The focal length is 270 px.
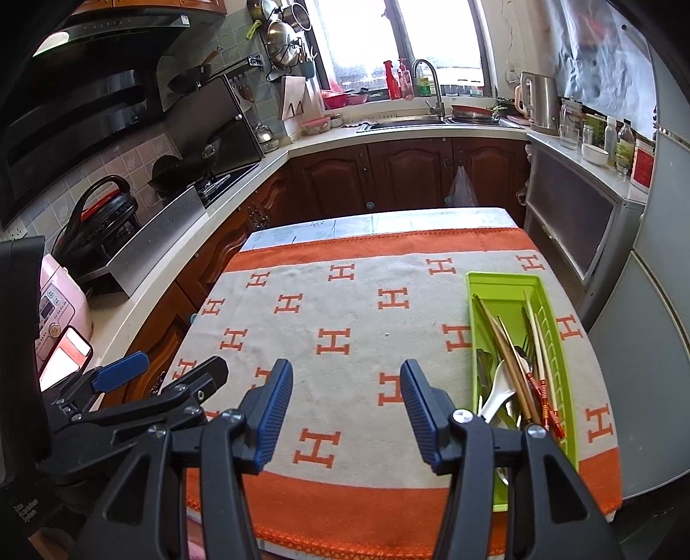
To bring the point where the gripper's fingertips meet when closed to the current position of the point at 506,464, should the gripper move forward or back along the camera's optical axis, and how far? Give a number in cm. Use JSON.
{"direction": "back", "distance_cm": 6.5}

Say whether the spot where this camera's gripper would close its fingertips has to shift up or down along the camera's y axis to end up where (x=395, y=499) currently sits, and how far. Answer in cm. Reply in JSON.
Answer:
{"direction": "down", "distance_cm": 16.4}

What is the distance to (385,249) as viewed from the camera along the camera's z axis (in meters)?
0.493

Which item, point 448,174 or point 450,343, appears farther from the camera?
point 448,174

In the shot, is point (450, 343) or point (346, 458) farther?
point (450, 343)

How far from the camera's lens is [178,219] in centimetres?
55.1

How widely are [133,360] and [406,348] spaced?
306 mm

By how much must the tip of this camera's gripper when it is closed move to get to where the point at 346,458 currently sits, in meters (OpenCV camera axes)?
(-0.001, 0.136, 0.115)

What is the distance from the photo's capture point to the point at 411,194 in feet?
3.600

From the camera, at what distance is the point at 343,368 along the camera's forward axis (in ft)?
1.081

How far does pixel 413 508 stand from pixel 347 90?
1852mm

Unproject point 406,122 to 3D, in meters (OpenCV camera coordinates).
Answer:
(0.307, -0.888, 1.103)

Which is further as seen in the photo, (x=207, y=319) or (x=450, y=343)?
(x=207, y=319)

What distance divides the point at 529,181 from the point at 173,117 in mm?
1630

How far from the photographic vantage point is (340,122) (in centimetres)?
128.1

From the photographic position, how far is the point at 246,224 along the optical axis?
0.787 m

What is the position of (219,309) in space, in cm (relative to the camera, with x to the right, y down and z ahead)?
(-24.6, 2.4, 47.0)

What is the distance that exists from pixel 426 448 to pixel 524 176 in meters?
1.290

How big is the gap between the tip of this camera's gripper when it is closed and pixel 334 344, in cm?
23.4

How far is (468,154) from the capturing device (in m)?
0.914

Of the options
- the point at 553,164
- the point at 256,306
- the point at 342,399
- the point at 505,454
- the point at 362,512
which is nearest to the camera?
the point at 505,454

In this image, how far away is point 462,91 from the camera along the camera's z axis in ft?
3.637

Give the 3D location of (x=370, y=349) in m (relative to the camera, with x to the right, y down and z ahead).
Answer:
(0.032, 0.069, 0.342)

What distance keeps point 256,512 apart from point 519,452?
0.282 meters

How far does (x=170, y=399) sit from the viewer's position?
0.091 m

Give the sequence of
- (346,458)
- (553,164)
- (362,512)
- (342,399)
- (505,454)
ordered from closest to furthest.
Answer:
(505,454)
(362,512)
(346,458)
(342,399)
(553,164)

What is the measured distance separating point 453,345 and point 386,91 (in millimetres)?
1598
